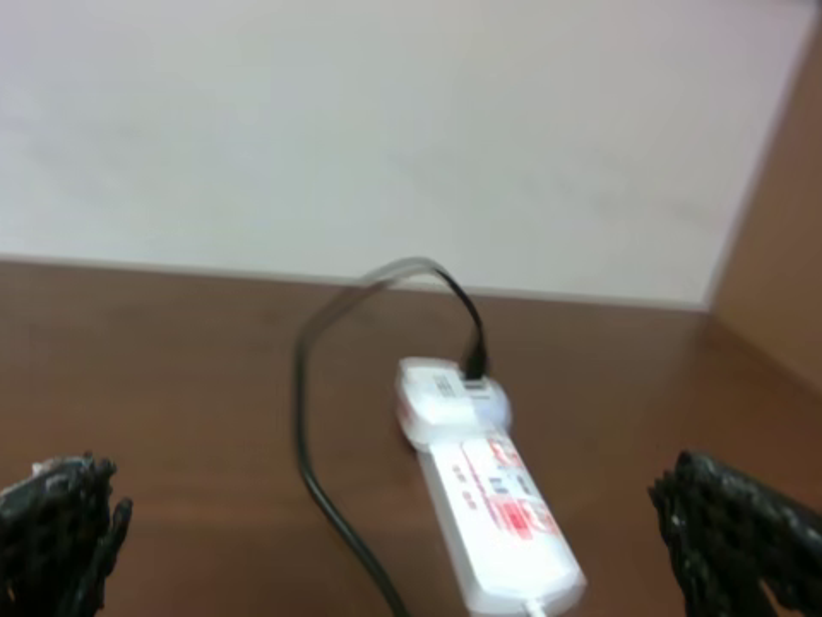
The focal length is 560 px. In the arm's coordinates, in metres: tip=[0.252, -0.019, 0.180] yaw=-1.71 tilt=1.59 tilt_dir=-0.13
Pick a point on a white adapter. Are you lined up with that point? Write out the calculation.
White adapter: pixel (519, 573)
Spot straight below the gripper: below the picture
Error right in the picture ≈ 0.091 m
Error up in the picture ≈ 0.133 m
Picture right, in the arm's axes = (cos(yaw), sin(yaw)) = (cos(-1.71), sin(-1.71)) = (-0.139, -0.990)
Picture up, in the arm's axes = (-sin(yaw), cos(yaw)) = (0.990, -0.139)
Move = error right × picture right + error up × picture up = 0.091 × (-0.139, -0.990) + 0.133 × (0.990, -0.139) = (0.119, -0.109) m
Goal = tip + move = (0.252, -0.019) + (0.119, -0.109) = (0.371, -0.128) m
Length of the move = √(0.119² + (-0.109)²) = 0.161 m
Lined up (within 0.02 m)? 0.161 ≥ 0.02, so no
